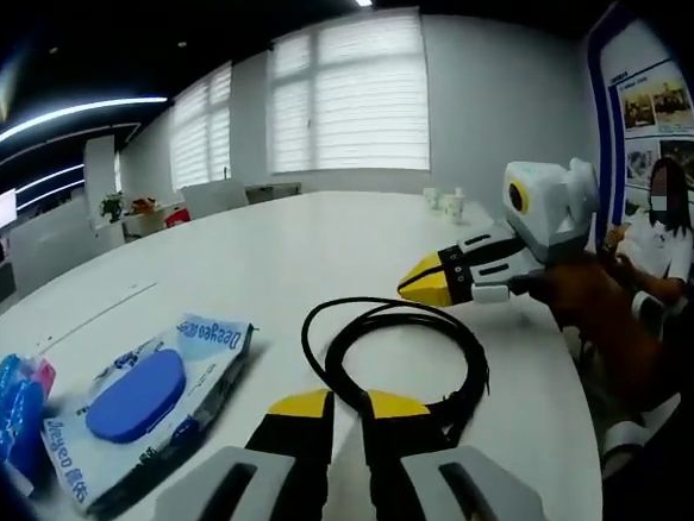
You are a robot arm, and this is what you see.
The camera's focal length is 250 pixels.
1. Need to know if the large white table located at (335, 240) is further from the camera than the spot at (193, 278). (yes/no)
Yes.
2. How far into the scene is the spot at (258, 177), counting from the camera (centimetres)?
About 259.7 cm.
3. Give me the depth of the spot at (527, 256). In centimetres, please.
Estimated at 16.3 cm.
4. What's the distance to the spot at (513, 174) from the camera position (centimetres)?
Its depth is about 14.8 cm.
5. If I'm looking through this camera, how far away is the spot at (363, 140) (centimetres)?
Depth: 204.3 cm.
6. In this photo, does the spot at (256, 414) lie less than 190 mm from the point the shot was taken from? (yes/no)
Yes.
